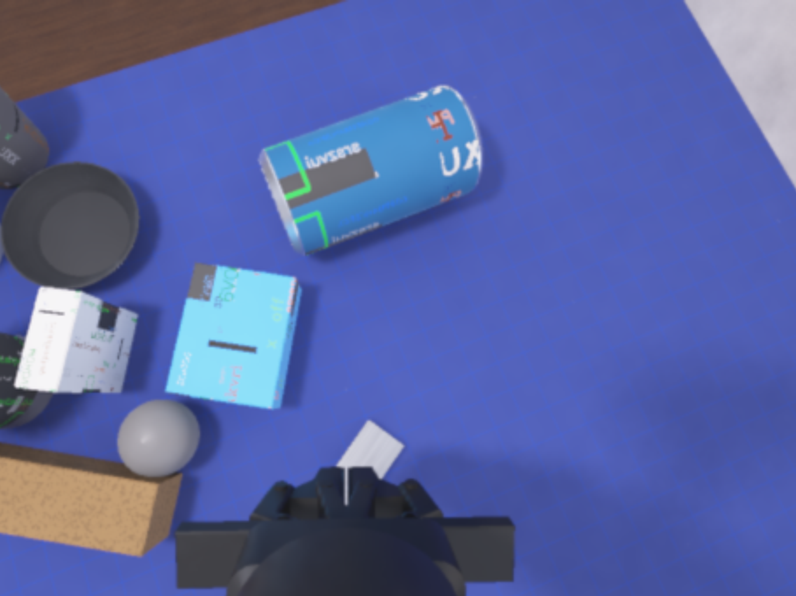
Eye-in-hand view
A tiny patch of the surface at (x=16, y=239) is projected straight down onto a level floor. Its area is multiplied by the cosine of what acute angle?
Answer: approx. 54°
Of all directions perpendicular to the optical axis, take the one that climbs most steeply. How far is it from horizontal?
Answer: approx. 14°
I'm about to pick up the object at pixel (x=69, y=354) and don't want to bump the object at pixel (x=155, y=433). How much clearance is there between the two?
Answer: approx. 22 millimetres
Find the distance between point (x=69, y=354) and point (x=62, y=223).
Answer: approx. 119 millimetres
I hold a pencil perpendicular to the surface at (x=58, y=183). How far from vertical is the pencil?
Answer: approx. 52°
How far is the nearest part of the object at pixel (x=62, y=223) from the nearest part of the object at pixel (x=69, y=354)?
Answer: approx. 12 millimetres
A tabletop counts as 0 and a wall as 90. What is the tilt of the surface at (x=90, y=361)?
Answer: approx. 90°
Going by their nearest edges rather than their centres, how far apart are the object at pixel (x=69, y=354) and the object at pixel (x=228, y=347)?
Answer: approx. 40 millimetres
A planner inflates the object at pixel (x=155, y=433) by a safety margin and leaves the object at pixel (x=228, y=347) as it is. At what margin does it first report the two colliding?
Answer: approx. 4 millimetres
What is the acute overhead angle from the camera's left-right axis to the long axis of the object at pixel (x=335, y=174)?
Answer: approx. 24°
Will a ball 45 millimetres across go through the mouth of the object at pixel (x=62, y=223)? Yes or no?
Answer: yes
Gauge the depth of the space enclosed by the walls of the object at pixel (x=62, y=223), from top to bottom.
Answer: approx. 16 millimetres
